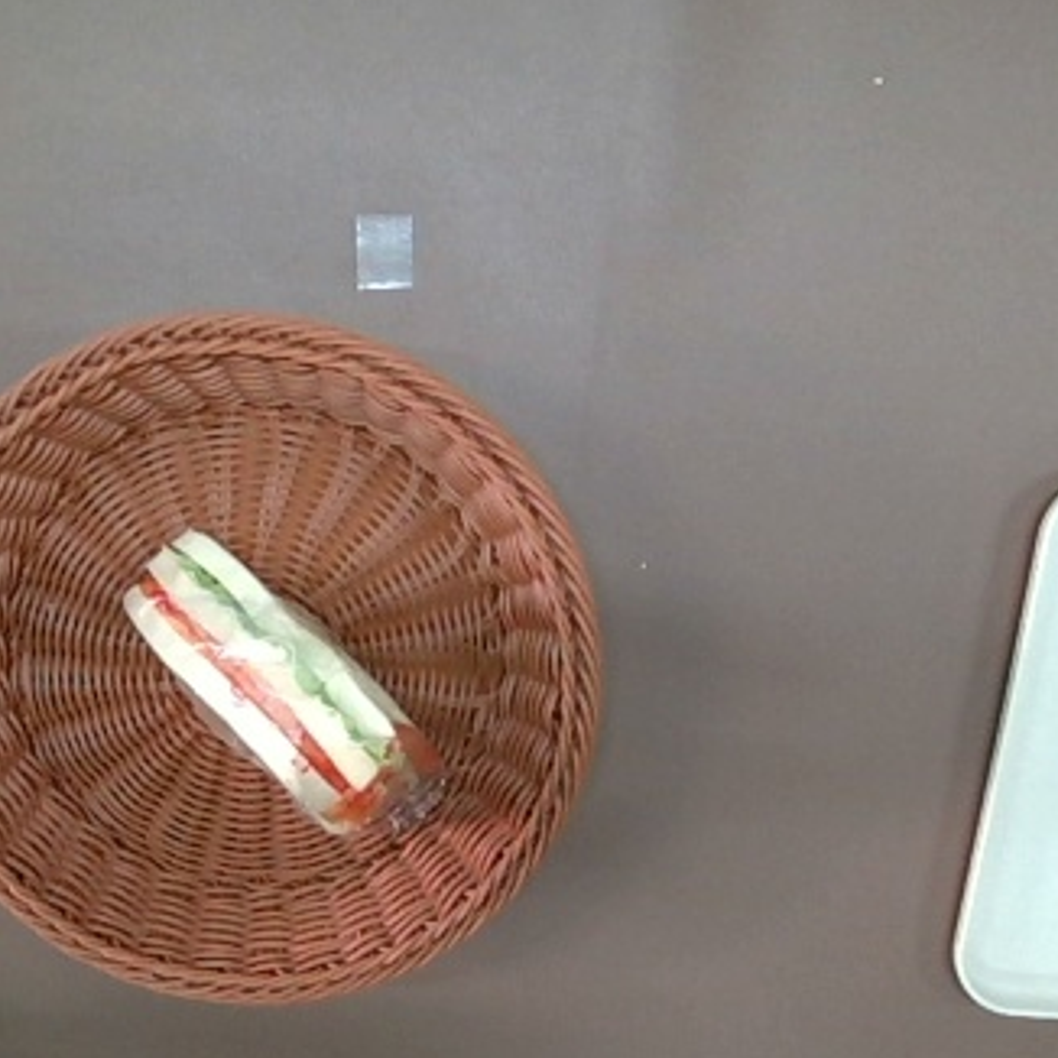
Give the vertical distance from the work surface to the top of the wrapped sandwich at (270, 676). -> 12.8 cm
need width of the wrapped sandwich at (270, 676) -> 5.3 cm
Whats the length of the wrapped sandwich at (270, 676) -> 16.7 cm
